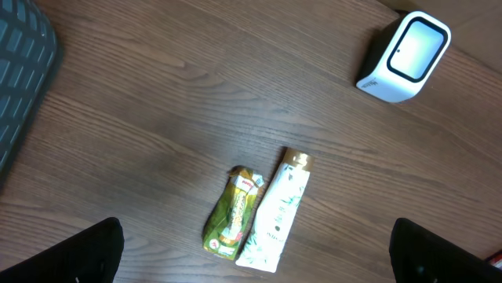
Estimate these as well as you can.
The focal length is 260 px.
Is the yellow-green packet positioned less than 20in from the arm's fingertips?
yes
